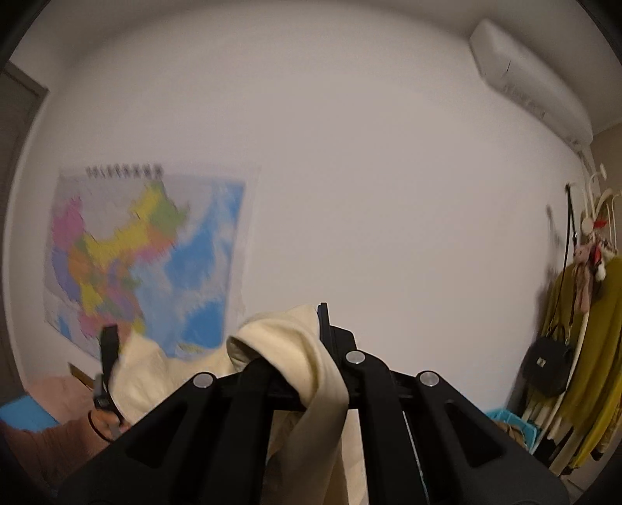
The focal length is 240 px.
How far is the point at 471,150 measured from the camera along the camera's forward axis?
59.1 centimetres

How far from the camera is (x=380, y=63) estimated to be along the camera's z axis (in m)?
0.597

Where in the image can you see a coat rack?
(587,225)

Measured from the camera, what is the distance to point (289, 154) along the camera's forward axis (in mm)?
558

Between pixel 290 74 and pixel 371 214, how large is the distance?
49.7 centimetres

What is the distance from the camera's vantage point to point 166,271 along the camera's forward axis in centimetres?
52.3

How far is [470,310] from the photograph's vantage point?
541 mm

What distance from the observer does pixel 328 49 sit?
1.937 feet

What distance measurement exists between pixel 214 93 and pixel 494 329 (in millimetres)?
1110

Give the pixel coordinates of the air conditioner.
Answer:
[533, 78]

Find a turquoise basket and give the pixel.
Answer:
(513,425)

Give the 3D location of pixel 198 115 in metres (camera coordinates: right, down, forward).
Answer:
(-0.324, -0.400, 0.554)

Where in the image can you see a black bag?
(548, 365)

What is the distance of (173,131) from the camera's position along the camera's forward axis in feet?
1.797

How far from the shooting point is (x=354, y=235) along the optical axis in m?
0.545

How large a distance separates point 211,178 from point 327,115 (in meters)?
0.348

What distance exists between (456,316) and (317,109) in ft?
2.226

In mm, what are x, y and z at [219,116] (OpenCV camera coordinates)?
(-256, -385, 557)
